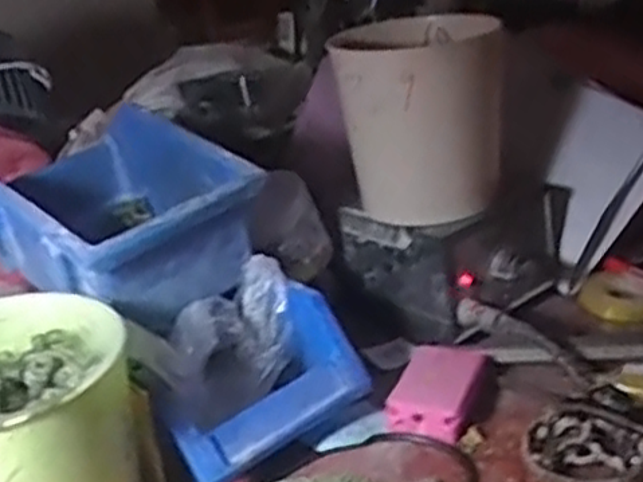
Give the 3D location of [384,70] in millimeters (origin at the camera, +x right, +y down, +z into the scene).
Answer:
(39, -105, 536)

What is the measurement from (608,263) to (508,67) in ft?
0.56

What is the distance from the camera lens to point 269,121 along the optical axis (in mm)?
752

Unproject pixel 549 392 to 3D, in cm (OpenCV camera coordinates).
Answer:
(14.4, 9.6, 54.3)

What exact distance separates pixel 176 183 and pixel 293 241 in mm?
87

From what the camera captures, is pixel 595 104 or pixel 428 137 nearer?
pixel 428 137

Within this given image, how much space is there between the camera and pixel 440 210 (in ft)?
1.91

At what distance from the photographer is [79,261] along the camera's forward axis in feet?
1.51

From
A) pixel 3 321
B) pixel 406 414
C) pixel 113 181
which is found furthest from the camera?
pixel 113 181

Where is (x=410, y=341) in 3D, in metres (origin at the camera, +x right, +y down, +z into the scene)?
(0.062, 0.071, 0.610)

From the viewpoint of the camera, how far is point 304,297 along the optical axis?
532 millimetres

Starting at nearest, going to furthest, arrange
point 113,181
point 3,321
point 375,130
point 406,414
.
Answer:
1. point 3,321
2. point 406,414
3. point 375,130
4. point 113,181

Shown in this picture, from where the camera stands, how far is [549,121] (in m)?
0.65

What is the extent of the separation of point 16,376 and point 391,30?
343 millimetres

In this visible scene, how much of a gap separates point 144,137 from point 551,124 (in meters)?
0.30

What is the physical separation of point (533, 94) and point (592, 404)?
265mm

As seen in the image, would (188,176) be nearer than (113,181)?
Yes

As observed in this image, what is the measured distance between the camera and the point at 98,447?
414mm

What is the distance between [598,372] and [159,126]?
0.33 metres

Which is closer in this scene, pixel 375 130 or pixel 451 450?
pixel 451 450

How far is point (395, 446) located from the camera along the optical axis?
516 mm

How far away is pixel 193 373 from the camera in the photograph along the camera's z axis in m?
0.48

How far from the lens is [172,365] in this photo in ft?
1.53
